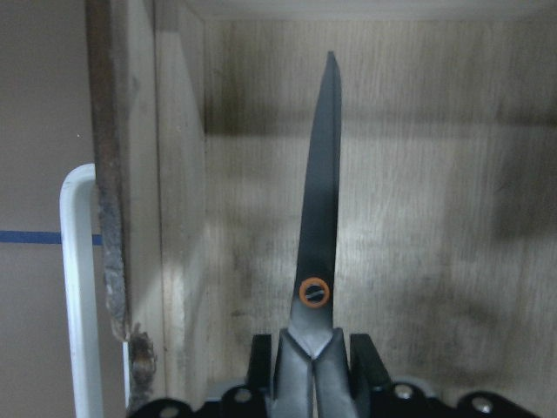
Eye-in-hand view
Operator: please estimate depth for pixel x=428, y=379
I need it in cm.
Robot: 21.6
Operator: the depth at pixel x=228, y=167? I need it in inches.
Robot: 8.1
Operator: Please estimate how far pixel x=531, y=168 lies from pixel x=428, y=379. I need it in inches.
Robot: 4.7
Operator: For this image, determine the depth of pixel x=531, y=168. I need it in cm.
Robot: 19.3
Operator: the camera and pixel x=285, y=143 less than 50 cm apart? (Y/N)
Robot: Y.
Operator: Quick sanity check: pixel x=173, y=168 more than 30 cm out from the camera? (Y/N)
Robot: N.
